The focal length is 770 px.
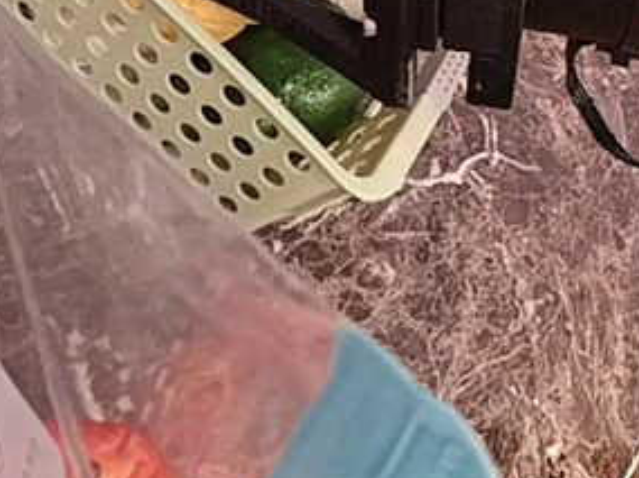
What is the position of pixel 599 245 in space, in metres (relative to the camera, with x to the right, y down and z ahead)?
(0.189, 0.004, 0.497)

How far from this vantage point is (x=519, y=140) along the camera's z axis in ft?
1.541

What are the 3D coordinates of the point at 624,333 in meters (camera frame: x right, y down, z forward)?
(0.206, 0.060, 0.489)

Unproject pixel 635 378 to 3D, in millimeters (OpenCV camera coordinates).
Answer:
(215, 89, 485)

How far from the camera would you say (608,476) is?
0.437 meters

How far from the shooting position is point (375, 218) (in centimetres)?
36.9

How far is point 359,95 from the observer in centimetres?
29.2

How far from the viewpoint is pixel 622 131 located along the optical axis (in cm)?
57.1

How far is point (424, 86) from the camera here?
0.286 meters

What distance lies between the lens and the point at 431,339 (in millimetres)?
369

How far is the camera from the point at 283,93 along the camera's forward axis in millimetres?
272

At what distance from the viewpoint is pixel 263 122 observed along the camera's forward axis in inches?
9.70
